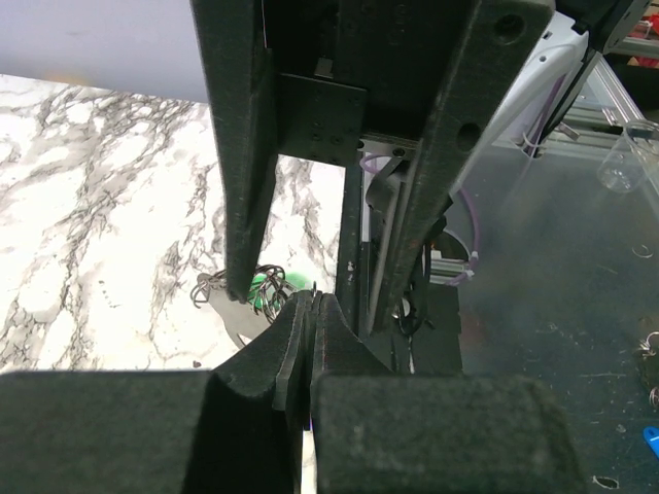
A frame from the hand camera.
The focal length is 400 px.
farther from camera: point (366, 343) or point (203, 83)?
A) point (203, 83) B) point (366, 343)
A) point (203, 83)
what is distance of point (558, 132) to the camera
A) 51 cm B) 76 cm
B) 76 cm
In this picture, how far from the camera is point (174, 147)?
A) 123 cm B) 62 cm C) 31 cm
B) 62 cm
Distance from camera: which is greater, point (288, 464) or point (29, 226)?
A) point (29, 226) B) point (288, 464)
A) point (29, 226)
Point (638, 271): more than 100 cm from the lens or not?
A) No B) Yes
A) No
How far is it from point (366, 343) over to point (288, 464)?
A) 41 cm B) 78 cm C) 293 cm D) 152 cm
A) 41 cm
